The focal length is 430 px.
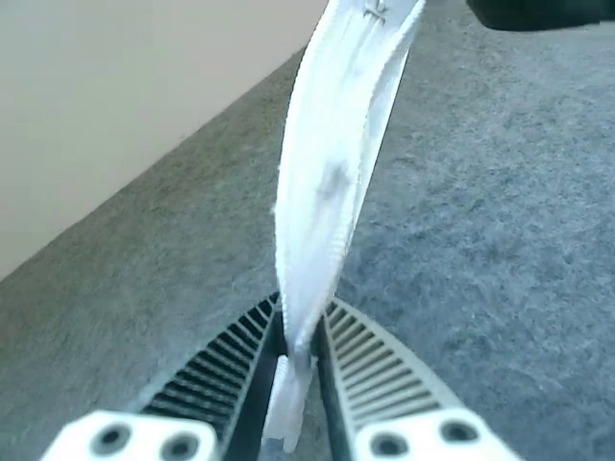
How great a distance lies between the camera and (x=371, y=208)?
0.331 meters

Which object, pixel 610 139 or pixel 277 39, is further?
pixel 277 39

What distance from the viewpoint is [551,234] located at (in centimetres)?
26.5

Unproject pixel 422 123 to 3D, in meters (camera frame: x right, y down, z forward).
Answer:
(0.097, -0.089, 0.361)

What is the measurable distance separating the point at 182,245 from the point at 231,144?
0.409ft

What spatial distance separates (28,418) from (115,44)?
34.4 centimetres

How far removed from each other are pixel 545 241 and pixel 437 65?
20.6 centimetres

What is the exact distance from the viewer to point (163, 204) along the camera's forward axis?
1.463 ft

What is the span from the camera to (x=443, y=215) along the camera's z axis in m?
0.302

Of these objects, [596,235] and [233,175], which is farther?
[233,175]

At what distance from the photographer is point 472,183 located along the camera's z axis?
0.307 metres

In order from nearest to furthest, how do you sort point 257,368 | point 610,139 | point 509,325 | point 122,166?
point 257,368 < point 509,325 < point 610,139 < point 122,166

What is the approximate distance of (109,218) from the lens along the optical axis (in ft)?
1.542

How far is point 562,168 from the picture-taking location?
11.28 inches

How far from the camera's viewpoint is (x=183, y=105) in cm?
49.4

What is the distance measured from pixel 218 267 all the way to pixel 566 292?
0.250 meters

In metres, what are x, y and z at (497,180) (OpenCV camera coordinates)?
(0.132, -0.035, 0.301)

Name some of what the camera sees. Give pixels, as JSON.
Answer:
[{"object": "pouch", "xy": [327, 182]}]
